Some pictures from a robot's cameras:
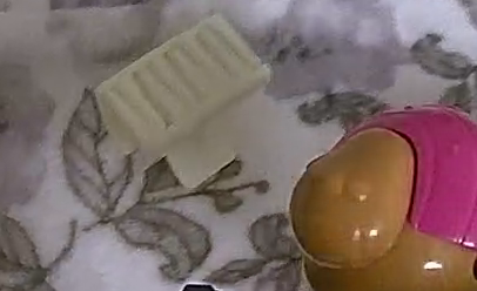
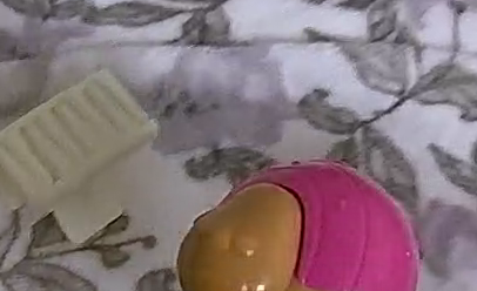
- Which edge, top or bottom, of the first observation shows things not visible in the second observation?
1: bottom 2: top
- 1: bottom
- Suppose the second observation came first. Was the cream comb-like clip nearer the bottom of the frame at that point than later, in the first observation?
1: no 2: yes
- 2: yes
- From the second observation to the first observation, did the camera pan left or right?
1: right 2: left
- 2: left
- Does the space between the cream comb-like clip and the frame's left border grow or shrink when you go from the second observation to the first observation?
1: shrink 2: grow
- 2: grow
